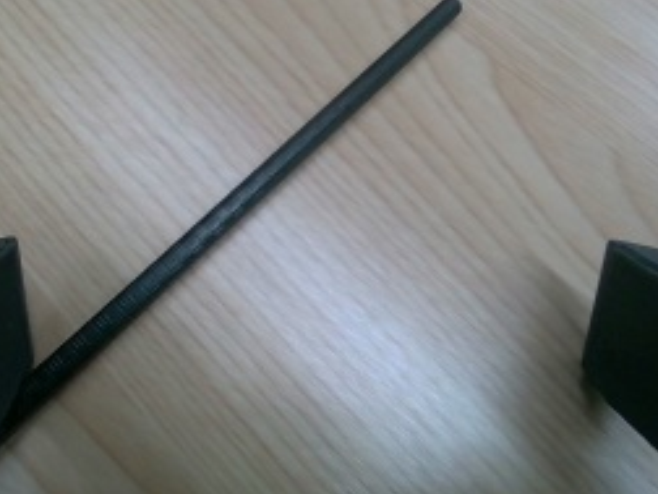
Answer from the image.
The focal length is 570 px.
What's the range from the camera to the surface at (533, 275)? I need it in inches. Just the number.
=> 4.2
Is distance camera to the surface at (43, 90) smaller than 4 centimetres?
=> No
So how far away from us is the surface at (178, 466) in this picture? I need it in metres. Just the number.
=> 0.088
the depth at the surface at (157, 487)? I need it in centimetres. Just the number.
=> 8.7
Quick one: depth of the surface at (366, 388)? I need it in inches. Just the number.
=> 3.8
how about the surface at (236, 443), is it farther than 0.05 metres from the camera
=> Yes
